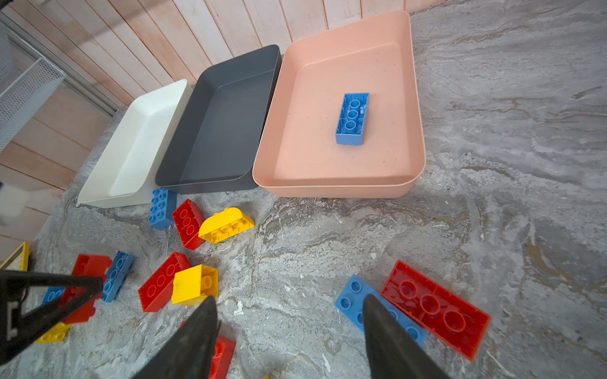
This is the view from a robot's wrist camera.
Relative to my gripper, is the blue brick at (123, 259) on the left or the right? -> Left, that's it.
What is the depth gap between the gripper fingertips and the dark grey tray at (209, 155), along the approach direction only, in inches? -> Estimated 11.6 inches.
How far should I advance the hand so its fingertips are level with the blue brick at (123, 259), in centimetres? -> Around 18.4 centimetres to go.
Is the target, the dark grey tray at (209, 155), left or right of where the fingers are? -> Going by the photo, left.
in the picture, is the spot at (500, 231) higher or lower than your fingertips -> In the picture, the spot at (500, 231) appears higher than the fingertips.
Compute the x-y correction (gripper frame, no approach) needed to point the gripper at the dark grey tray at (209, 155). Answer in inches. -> It's 5.3 inches to the left and 1.5 inches down in the gripper's frame.
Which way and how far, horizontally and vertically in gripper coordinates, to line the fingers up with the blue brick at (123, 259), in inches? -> To center the blue brick at (123, 259) on the tool axis, the gripper moves 9.9 inches to the left and 6.1 inches down.
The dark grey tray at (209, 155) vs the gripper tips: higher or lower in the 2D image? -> In the 2D image, the dark grey tray at (209, 155) appears higher than the gripper tips.
